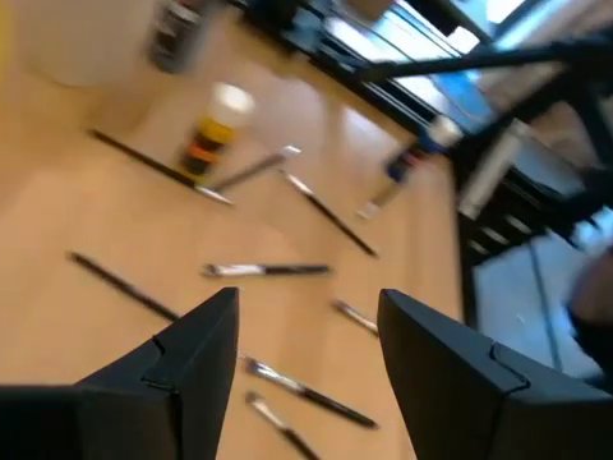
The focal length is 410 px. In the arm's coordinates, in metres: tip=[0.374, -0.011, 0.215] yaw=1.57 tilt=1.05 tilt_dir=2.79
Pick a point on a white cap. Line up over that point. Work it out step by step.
White cap: at (233, 104)
Going straight down, the gripper lands at: (113, 429)
Error right in the picture ≈ 0.021 m
Error up in the picture ≈ 0.219 m
Picture right, in the arm's axes = (cos(yaw), sin(yaw)) = (cos(1.57), sin(1.57)) = (0.001, 1.000)
Picture up, in the arm's axes = (-sin(yaw), cos(yaw)) = (-1.000, 0.001)
Move = error right × picture right + error up × picture up = 0.021 × (0.001, 1.000) + 0.219 × (-1.000, 0.001) = (-0.219, 0.021) m
Goal = tip + move = (0.374, -0.011) + (-0.219, 0.021) = (0.155, 0.010) m
Length of the move = √((-0.219)² + 0.021²) = 0.220 m
Lined up already (within 0.02 m)? 0.220 ≥ 0.02, so no
